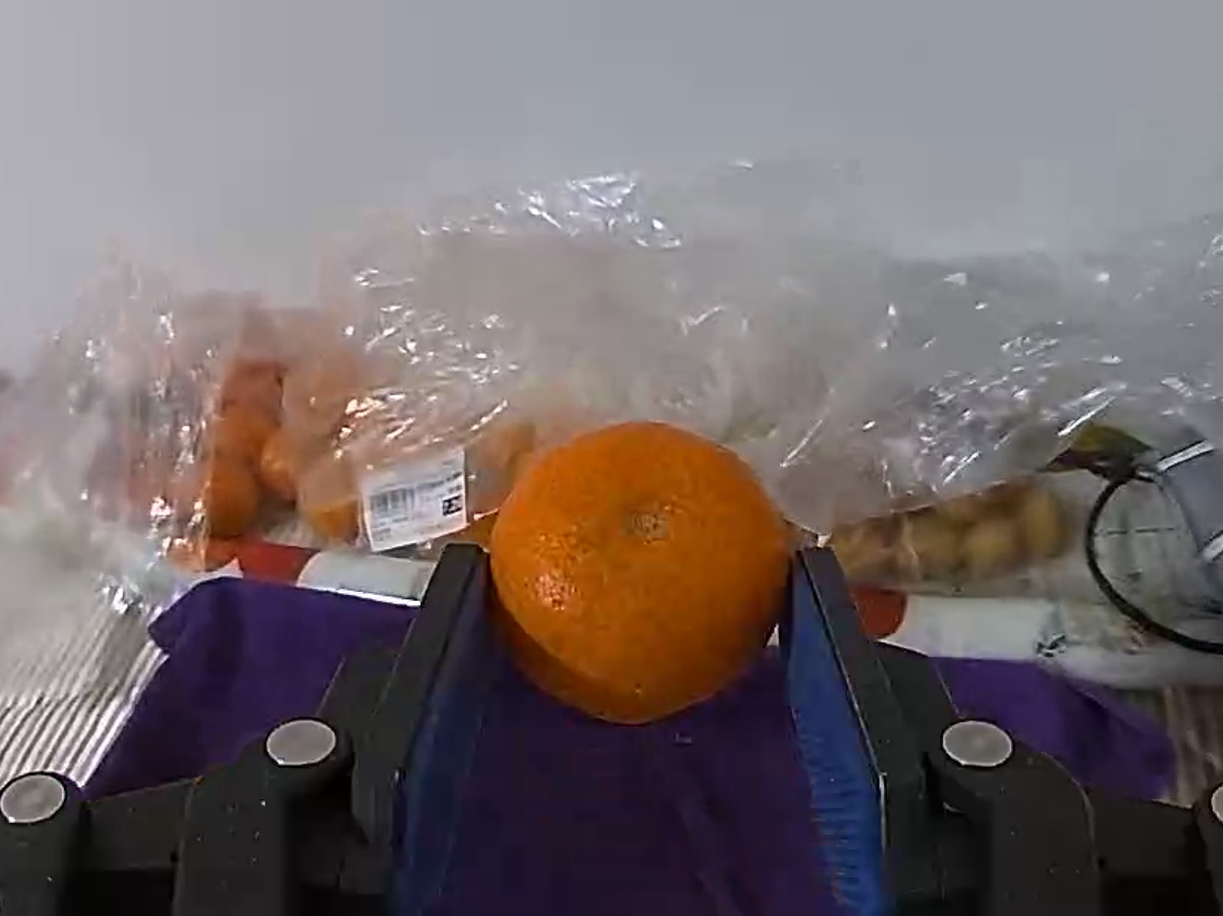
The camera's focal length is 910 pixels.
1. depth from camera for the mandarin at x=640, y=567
That's 0.106 m.
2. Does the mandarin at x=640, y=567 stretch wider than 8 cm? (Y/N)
N.
